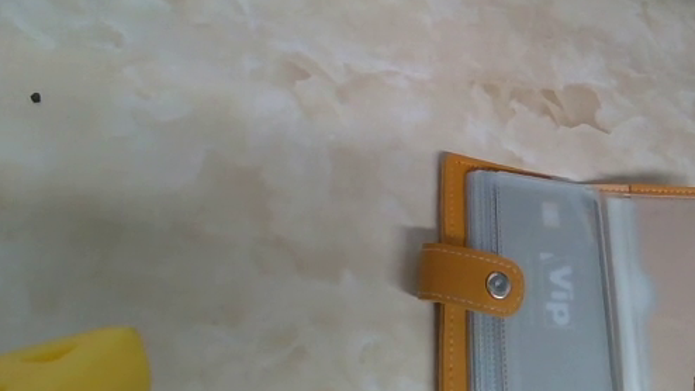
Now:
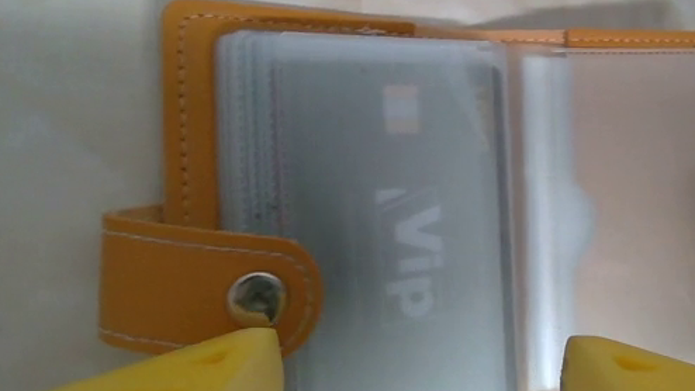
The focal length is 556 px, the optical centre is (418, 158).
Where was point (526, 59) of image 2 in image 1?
[609, 199]
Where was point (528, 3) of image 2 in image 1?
[605, 173]
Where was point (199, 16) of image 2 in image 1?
[458, 162]
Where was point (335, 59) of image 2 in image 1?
[520, 187]
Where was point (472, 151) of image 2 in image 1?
[585, 241]
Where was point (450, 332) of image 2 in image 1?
[579, 338]
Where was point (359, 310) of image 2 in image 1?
[534, 314]
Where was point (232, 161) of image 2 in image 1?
[474, 230]
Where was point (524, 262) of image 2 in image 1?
[616, 307]
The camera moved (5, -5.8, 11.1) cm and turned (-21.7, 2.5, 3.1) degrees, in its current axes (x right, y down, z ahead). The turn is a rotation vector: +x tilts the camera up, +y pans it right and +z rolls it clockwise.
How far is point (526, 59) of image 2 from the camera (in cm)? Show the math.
In image 1: (609, 199)
Lens distortion: small
Without the rotation = (609, 199) rotated by (21.7, -2.5, -3.1) degrees = (587, -27)
Parallax in y = -27 - 59 = -86 px
Pixels from centre = -27 - 158 = -185 px
Depth = (focal length * move down - pixels from centre * move ahead) / parallax = (556 * (-5.8) - (-185) * 11.1) / (-86) = (-3224.8 - (-2053.5)) / (-86) = -1171.3 / (-86) = 13.6 cm
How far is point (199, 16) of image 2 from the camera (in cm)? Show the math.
In image 1: (458, 162)
Lens distortion: small
Without the rotation = (458, 162) rotated by (21.7, -2.5, -3.1) degrees = (430, -60)
Parallax in x = 430 - 199 = 231 px
Pixels from centre = 430 - 418 = 12 px
Depth = (focal length * move right - pixels from centre * move ahead) / parallax = (556 * 5 - 12 * 11.1) / 231 = (2780 - 133.2) / 231 = 2646.8 / 231 = 11.5 cm
